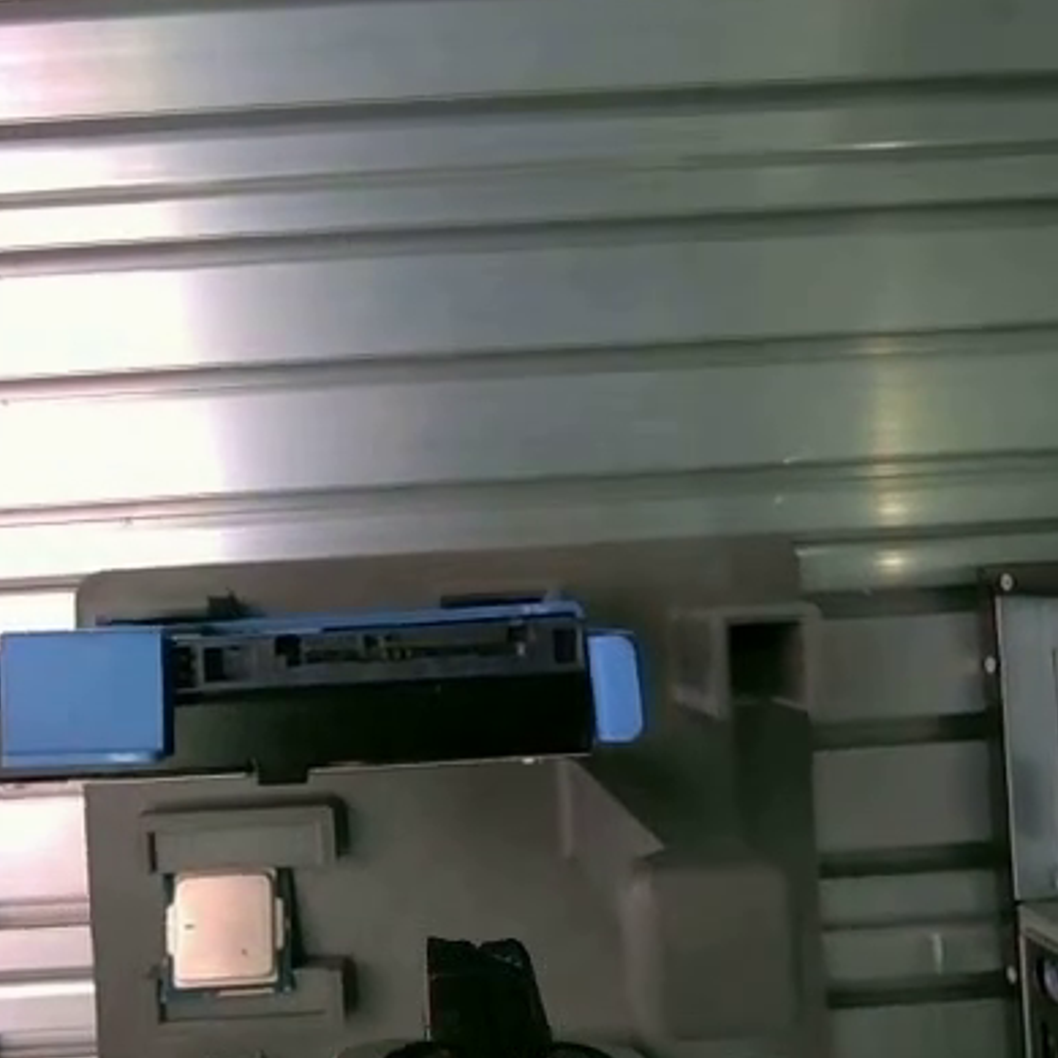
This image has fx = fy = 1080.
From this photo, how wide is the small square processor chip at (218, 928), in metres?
~0.034 m.
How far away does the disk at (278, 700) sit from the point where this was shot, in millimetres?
~173 mm.
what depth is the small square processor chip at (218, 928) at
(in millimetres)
~309 mm.
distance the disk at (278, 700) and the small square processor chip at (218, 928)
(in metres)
~0.163 m.
